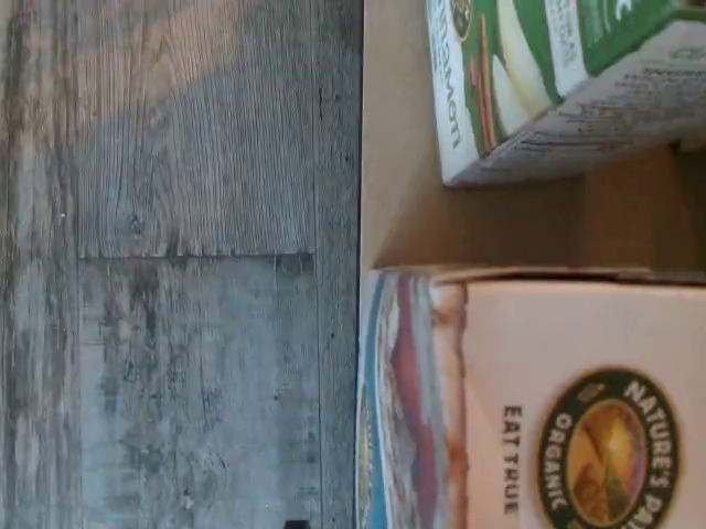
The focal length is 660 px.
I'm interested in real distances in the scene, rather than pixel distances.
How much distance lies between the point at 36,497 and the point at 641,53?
0.38m

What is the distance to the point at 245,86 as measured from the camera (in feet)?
1.24

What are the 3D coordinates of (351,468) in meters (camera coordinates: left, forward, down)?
(0.006, 0.378, 0.109)

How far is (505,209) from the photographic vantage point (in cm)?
29.6

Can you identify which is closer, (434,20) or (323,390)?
(434,20)

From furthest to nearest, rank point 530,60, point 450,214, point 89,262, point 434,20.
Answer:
1. point 89,262
2. point 450,214
3. point 434,20
4. point 530,60

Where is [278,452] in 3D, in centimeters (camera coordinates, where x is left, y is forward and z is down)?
(4.7, 37.6, 9.9)

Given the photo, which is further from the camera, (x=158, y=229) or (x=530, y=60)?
(x=158, y=229)

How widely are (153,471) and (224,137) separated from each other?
0.629 ft

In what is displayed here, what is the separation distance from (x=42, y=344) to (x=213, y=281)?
3.98 inches

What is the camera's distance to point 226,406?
376 mm

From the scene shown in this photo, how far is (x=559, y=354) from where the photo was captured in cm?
9.7

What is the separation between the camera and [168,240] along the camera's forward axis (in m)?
0.38

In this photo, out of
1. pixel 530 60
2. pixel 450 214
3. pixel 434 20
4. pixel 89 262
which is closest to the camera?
pixel 530 60

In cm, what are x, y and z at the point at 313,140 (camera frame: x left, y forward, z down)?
(2.8, 37.7, -7.7)

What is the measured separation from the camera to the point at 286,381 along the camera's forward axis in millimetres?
376

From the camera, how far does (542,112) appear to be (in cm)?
15.8

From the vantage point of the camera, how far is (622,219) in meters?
0.30

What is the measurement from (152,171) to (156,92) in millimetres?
45

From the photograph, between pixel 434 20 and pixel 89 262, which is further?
pixel 89 262

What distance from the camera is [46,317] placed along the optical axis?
0.38 meters

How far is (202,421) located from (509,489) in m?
0.30

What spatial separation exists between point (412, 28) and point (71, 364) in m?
0.26
